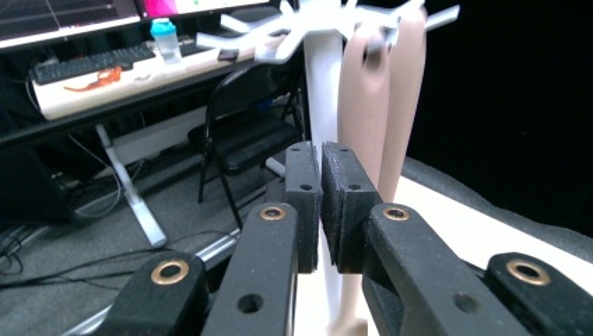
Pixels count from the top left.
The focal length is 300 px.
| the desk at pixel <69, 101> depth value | 37 in |
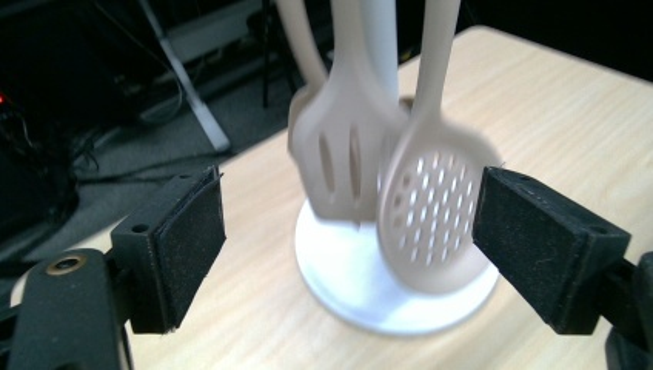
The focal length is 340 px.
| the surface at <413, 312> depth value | 12 in |
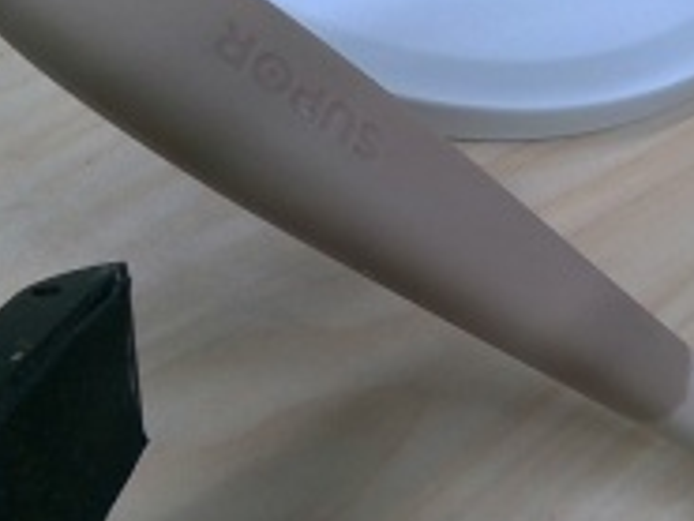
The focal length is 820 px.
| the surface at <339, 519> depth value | 6 in |
